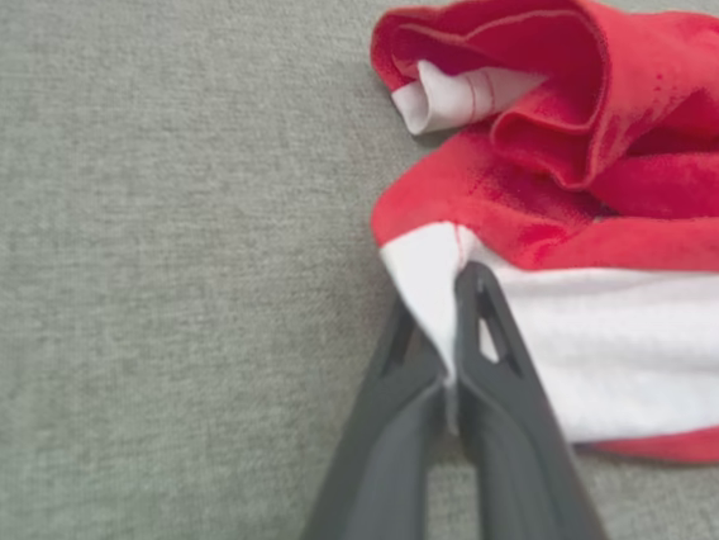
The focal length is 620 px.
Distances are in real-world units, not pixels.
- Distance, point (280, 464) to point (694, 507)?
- 7.8 cm or so.
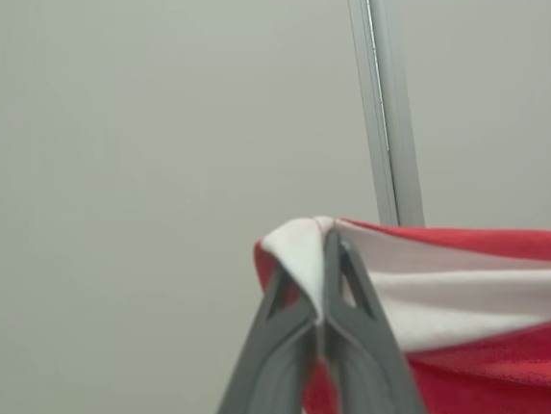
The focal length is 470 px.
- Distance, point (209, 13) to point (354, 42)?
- 18.3 cm or so.
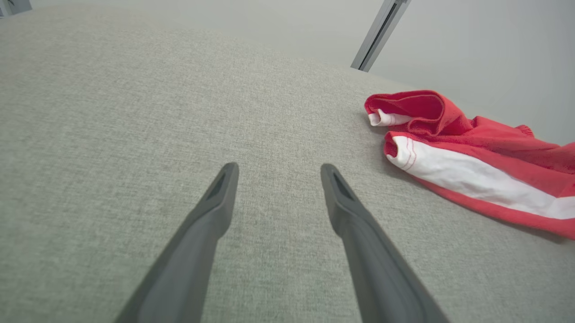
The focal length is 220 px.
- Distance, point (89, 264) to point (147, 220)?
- 3.0 cm or so.
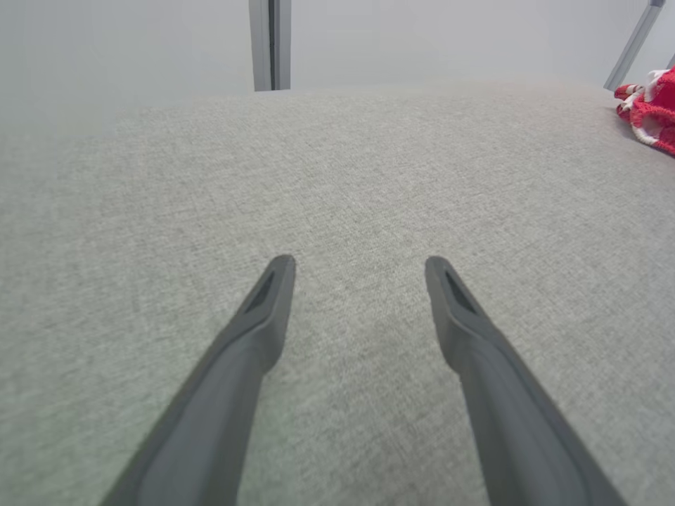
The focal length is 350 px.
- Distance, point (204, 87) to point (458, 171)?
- 48.8 cm or so.
